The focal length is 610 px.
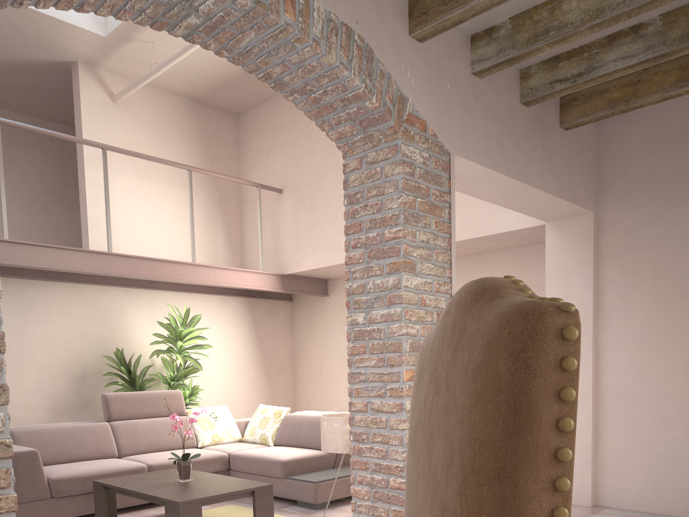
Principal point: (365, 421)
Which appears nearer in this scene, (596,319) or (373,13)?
(373,13)

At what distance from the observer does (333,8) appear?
258 centimetres

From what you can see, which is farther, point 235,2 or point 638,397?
point 638,397

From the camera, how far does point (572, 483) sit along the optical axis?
0.68 meters

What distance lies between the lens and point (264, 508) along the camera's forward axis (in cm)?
406

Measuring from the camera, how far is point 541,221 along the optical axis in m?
4.93

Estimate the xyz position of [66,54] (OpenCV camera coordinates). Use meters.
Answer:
(-2.94, -3.61, 6.00)

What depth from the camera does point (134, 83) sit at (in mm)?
6045

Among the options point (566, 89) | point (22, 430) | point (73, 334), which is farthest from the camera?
point (73, 334)

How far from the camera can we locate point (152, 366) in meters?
6.74

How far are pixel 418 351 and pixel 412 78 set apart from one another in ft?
4.34

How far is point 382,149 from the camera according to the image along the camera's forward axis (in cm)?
301

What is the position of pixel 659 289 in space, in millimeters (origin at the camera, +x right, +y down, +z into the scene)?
(2104, -946, 4357)

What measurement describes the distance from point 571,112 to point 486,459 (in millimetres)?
4147

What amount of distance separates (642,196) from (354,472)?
2995 millimetres

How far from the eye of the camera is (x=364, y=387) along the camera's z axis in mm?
3222

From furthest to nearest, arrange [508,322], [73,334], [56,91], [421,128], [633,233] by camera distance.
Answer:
[56,91] > [73,334] > [633,233] > [421,128] > [508,322]

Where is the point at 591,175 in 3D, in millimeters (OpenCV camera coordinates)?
(1668, -1816, 4502)

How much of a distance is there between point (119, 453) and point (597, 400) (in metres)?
4.03

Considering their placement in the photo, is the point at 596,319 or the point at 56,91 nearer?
the point at 596,319

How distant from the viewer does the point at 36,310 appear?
585 cm

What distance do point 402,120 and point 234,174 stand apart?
17.0 ft

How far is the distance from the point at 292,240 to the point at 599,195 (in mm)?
3570
